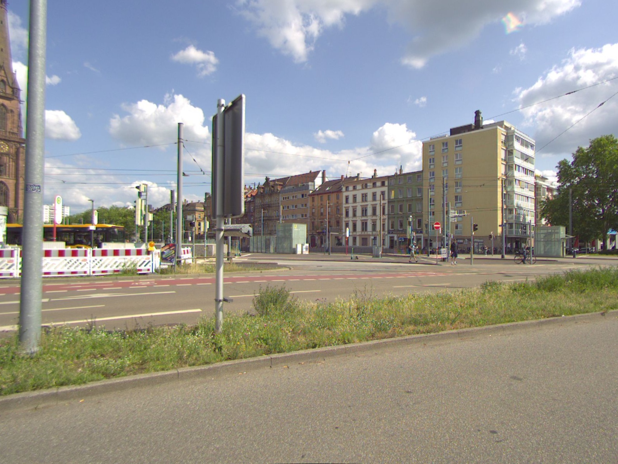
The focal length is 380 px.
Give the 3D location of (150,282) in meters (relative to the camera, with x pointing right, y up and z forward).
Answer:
(-5.10, -1.57, 12.37)

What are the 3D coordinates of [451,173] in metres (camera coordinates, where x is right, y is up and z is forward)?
(28.75, 11.33, 75.90)

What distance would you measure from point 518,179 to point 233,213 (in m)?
81.0

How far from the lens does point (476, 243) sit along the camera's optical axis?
2836 inches

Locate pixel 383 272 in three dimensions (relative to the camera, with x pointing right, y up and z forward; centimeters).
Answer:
(353, -186, 1798)

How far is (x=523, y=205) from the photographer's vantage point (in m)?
75.2

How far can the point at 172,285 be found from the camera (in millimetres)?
11735

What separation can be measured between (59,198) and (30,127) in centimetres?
1756

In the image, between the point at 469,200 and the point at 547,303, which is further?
the point at 469,200

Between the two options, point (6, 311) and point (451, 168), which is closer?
point (6, 311)

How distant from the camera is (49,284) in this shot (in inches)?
463

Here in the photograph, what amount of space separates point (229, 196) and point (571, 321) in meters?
6.37

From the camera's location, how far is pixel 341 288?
11646 mm

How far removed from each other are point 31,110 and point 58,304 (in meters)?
5.53

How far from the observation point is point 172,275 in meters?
14.7

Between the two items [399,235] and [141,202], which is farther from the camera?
[399,235]

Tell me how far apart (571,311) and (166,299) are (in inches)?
344

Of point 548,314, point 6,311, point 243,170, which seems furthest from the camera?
point 6,311

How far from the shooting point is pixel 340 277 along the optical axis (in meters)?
15.3

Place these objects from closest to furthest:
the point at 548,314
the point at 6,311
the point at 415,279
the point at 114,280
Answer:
the point at 548,314 → the point at 6,311 → the point at 114,280 → the point at 415,279

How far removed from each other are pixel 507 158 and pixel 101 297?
255ft

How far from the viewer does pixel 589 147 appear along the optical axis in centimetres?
6314

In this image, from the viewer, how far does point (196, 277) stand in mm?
14114
